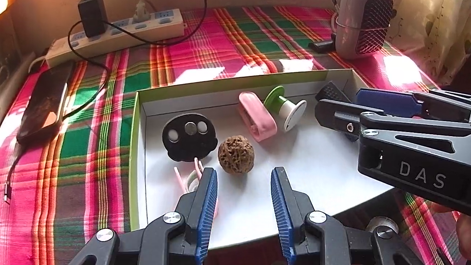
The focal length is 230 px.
In the real world, the longest dimension of the pink clip at <260, 123> is about 1.9 inches.
The walnut is roughly 1.1 inches across.
The walnut is at a depth of 6.6 inches.
